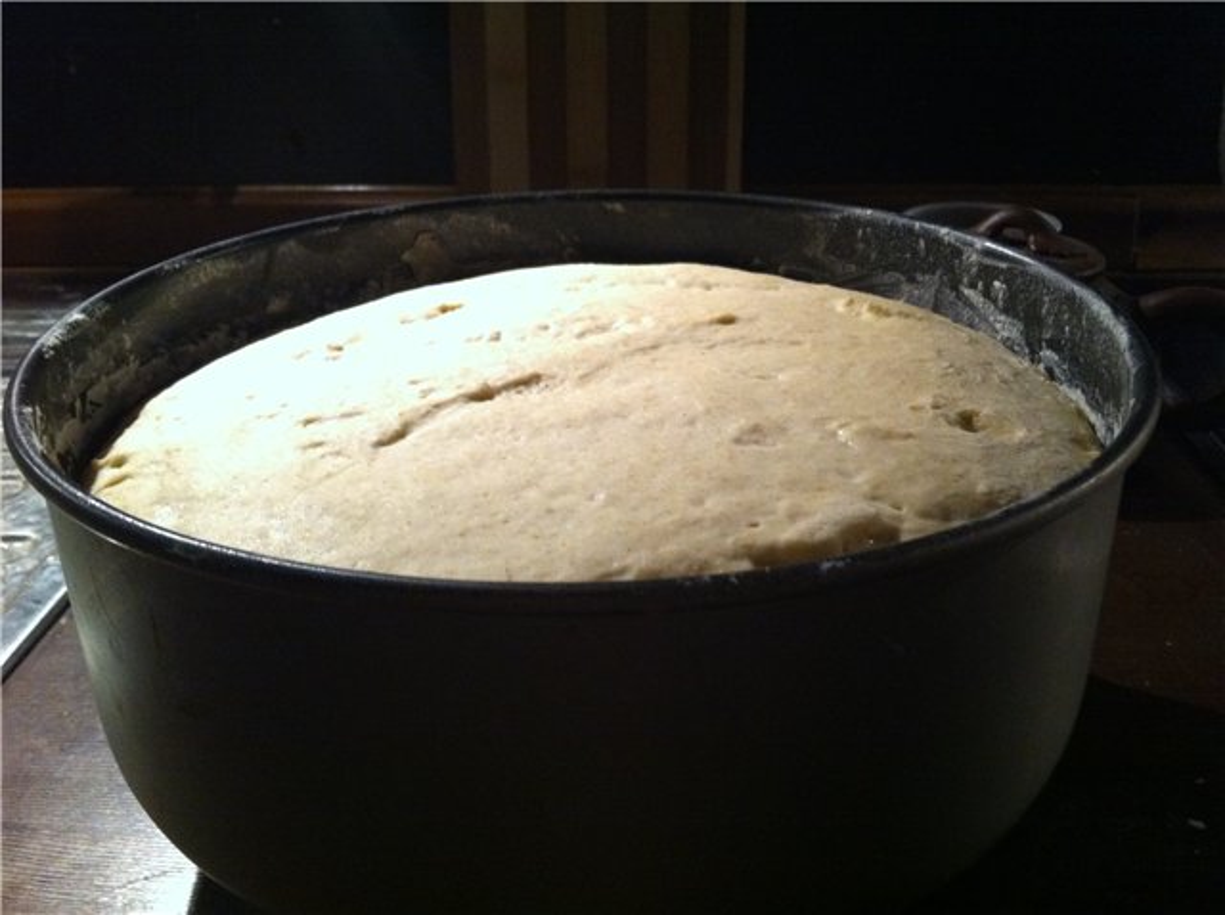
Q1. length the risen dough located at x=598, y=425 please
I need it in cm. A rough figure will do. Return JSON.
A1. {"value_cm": 22}

